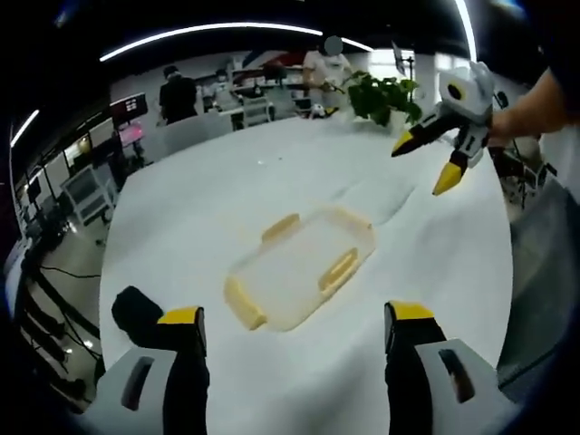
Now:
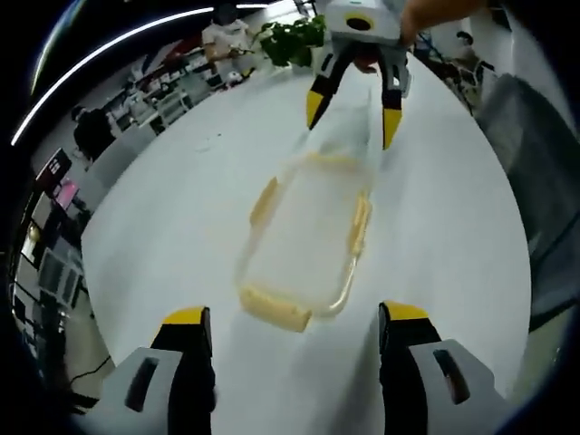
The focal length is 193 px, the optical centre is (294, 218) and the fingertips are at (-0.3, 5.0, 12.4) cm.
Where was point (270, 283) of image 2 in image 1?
[252, 286]
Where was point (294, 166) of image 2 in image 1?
[321, 211]
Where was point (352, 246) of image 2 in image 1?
[323, 288]
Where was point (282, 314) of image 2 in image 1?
[245, 309]
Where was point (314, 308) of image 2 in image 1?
[270, 318]
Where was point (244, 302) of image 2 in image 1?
[226, 288]
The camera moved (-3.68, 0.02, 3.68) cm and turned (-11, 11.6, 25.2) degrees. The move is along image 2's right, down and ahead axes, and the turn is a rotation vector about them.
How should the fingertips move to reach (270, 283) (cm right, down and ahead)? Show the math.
In image 1: (252, 286)
Lens distortion: small
With the camera's turn undone = (252, 286) rotated by (11, -11.6, -25.2) degrees = (239, 269)
Parallax in x = 239 - 270 = -31 px
Pixels from centre = 239 - 294 = -55 px
Depth = (focal length × move right - pixels from centre × move ahead) / parallax = (193 × (-3.68) - (-55) × 3.68) / (-31) = (-710.24 - (-202.4)) / (-31) = -507.84 / (-31) = 16.4 cm
Right of the camera ≈ -2.2 cm
Down from the camera ≈ 5.8 cm
Offset = (right, down, depth) - fingertips = (-2.2, 5.8, 16.4) - (-0.3, 5.0, 12.4) = (-1.9, 0.8, 4.0) cm
Would closing now pinch that exact spot? no
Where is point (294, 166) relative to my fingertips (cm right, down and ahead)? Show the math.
In image 1: (321, 211)
Lens distortion: small
With the camera's turn undone = (321, 211) rotated by (11, -11.6, -25.2) degrees = (269, 172)
Parallax in x = 269 - 294 = -25 px
Pixels from centre = 269 - 294 = -25 px
Depth = (focal length × move right - pixels from centre × move ahead) / parallax = (193 × (-3.68) - (-25) × 3.68) / (-25) = (-710.24 - (-92)) / (-25) = -618.24 / (-25) = 24.7 cm
Right of the camera = (x - centre x) × depth / focal length = (294 - 294) × 24.7 / 193 = 0.0 cm
Down from the camera = (y - centre y) × depth / focal length = (166 - 218) × 24.7 / 193 = -6.7 cm
Offset = (right, down, depth) - fingertips = (0.0, -6.7, 24.7) - (-0.3, 5.0, 12.4) = (0.3, -11.7, 12.3) cm
Would closing now pinch that exact spot? no
